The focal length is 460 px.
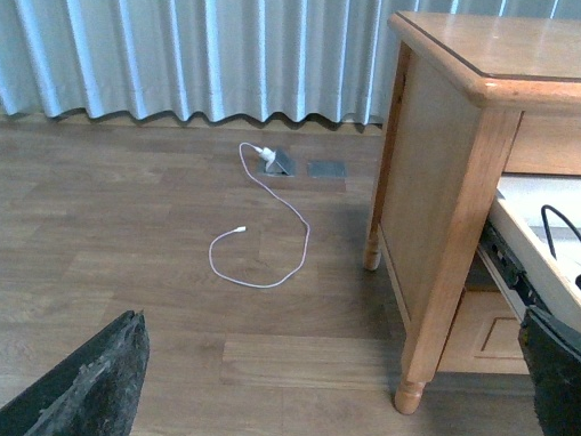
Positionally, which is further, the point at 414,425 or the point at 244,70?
the point at 244,70

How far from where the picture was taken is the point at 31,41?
60.64 inches

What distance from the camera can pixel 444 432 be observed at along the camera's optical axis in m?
0.667

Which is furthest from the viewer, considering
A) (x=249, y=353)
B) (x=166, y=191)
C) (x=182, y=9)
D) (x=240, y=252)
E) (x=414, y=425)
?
(x=182, y=9)

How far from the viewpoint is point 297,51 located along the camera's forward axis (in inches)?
63.41

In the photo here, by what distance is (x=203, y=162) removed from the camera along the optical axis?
147.1 centimetres

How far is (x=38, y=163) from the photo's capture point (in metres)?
1.422

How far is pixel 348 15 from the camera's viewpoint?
1558 mm

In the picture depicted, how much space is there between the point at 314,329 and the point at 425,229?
1.141 feet

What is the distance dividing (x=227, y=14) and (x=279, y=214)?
2.555ft

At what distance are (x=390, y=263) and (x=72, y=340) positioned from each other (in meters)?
0.593

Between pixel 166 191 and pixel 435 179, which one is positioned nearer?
pixel 435 179

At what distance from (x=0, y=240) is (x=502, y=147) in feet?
3.590

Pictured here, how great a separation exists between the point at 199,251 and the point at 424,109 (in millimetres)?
626

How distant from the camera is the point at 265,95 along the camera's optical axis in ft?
5.535

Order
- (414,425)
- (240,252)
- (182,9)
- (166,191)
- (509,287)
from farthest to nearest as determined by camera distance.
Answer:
(182,9)
(166,191)
(240,252)
(414,425)
(509,287)

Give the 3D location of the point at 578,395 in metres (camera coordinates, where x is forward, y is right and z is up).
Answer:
(0.079, 0.051, -0.031)

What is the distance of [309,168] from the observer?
1.454m

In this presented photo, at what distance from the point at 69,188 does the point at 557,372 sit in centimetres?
138.8

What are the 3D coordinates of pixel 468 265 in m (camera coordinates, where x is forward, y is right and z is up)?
(0.517, 0.202, -0.054)

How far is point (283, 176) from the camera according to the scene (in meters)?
1.400

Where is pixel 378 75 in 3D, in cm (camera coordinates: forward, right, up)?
(165.8, 31.5, 50.8)

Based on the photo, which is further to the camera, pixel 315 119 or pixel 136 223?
pixel 315 119
